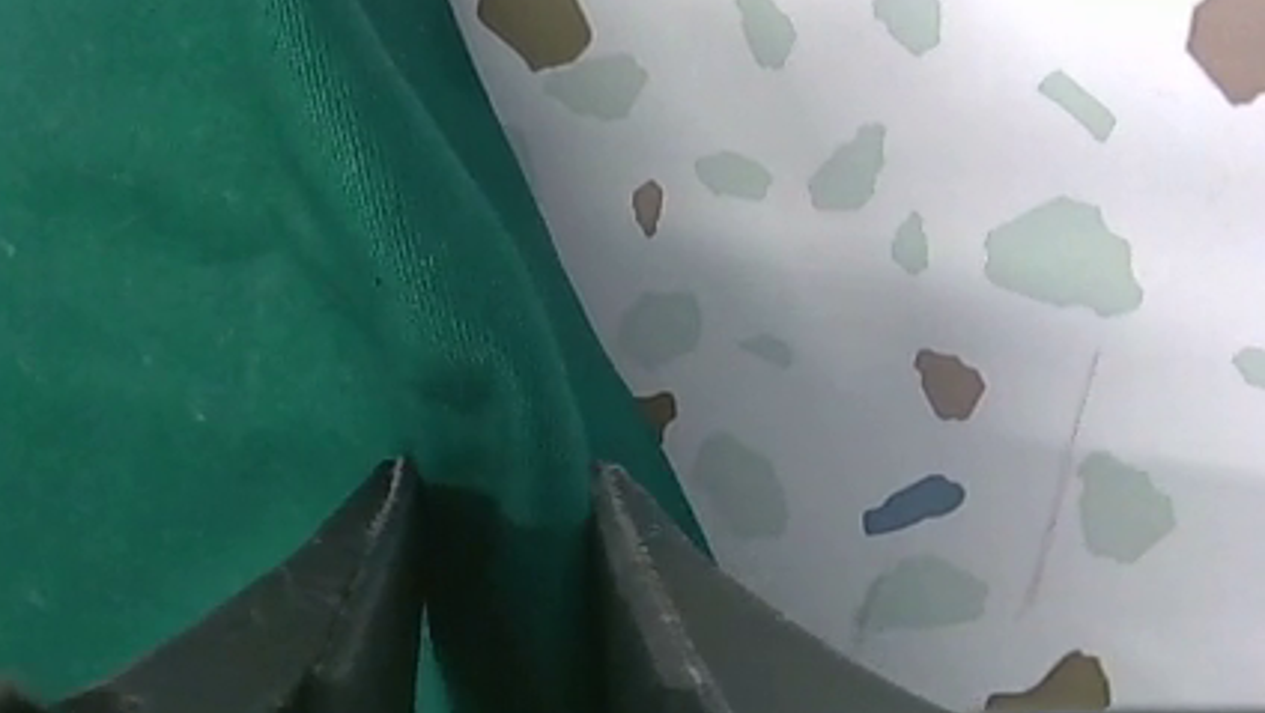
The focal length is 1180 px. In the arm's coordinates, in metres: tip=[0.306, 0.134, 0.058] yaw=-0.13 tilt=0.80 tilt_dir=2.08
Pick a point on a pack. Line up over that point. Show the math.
Pack: pixel (73, 359)
Going straight down, the gripper lands at: (502, 487)
Offset right in the image ≈ -0.080 m
Offset up in the image ≈ 0.006 m
Image right, in the arm's axes = (cos(yaw), sin(yaw)) = (cos(-0.13), sin(-0.13)) = (0.992, -0.130)
Image up, in the arm's axes = (-sin(yaw), cos(yaw)) = (0.130, 0.992)
Move = offset right * image right + offset up * image up = -0.080 * (0.992, -0.130) + 0.006 * (0.130, 0.992) = (-0.079, 0.016) m
Target = tip + move = (0.306, 0.134) + (-0.079, 0.016) = (0.227, 0.150) m
Length of the move = sqrt((-0.079)^2 + 0.016^2) = 0.081 m
Lined up already (within 0.02 m)? 0.081 >= 0.02, so no
